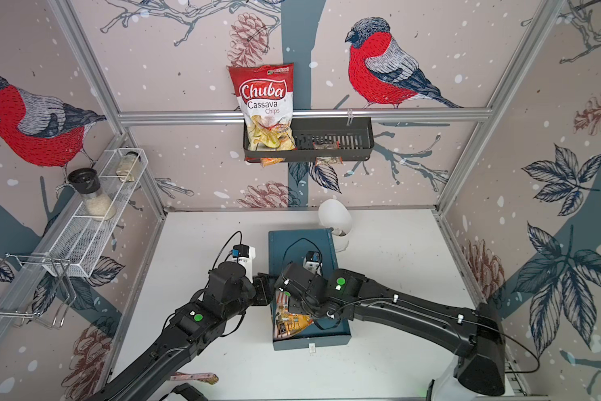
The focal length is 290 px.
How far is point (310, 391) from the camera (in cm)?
80.9
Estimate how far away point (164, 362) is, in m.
0.477
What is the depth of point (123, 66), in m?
0.846
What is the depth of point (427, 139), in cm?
106.4
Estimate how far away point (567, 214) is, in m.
0.714
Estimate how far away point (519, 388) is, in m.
0.815
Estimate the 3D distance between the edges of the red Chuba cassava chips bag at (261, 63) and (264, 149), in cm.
23.6
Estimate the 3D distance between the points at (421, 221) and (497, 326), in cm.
81.4
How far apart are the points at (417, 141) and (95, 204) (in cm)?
104.8
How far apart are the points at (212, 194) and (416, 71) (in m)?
0.843
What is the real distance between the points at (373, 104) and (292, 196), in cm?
46.6
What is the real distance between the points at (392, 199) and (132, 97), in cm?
102.6
